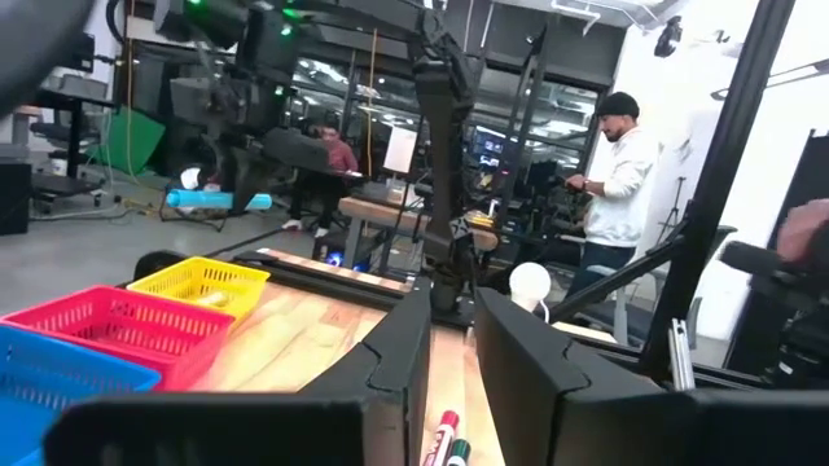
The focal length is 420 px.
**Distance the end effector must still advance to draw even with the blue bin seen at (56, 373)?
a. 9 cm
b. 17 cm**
b. 17 cm

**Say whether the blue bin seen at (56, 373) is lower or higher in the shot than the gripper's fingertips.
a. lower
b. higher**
a. lower

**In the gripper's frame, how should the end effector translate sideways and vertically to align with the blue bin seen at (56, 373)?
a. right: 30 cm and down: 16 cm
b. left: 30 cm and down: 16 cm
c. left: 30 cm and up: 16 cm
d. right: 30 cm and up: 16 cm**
b. left: 30 cm and down: 16 cm

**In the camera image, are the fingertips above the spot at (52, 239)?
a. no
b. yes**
a. no

